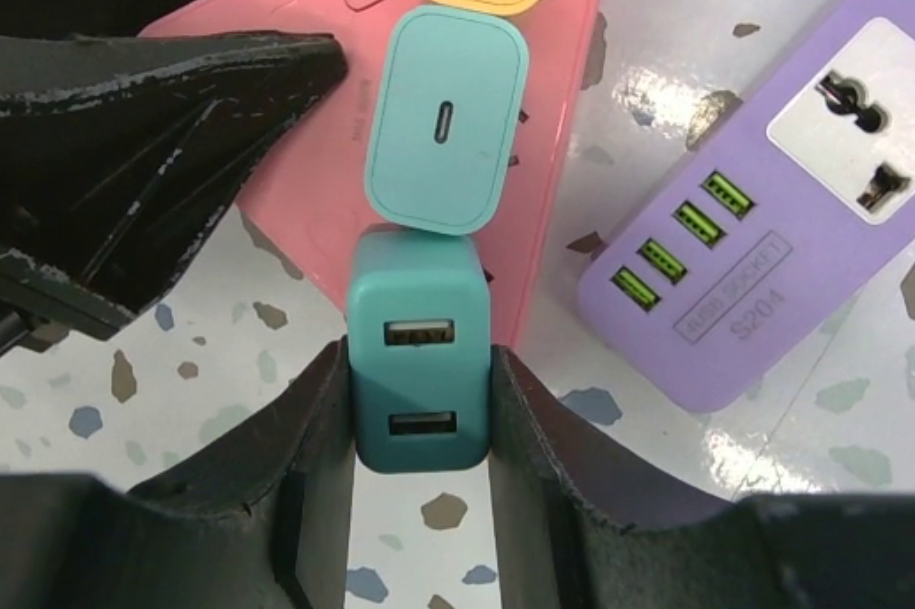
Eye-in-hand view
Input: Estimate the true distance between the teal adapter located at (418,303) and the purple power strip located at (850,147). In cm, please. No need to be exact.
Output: Just about 11 centimeters.
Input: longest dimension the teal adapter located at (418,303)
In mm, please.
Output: close to 47 millimeters
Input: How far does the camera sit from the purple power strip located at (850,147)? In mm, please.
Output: Roughly 155 millimeters from the viewpoint.
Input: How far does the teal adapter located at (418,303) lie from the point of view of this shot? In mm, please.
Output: About 122 millimeters.
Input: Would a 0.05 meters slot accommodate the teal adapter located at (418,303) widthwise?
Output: Yes
